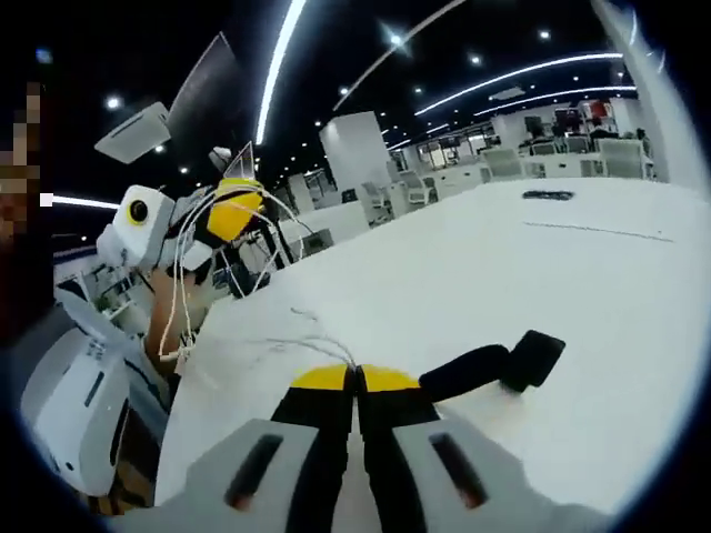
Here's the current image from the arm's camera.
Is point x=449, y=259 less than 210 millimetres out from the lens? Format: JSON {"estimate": false}
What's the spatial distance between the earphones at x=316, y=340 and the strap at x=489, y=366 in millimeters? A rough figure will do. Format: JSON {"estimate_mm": 181}
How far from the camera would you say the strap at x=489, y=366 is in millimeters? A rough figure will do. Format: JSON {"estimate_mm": 94}
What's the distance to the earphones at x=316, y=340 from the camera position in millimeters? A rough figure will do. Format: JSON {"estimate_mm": 236}
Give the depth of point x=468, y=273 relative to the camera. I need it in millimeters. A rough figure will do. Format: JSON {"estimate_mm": 254}
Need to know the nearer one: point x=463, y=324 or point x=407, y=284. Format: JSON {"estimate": "point x=463, y=324"}
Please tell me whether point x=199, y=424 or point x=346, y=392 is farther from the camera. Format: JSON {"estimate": "point x=199, y=424"}
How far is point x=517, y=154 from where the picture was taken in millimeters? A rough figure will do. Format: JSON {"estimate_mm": 1573}
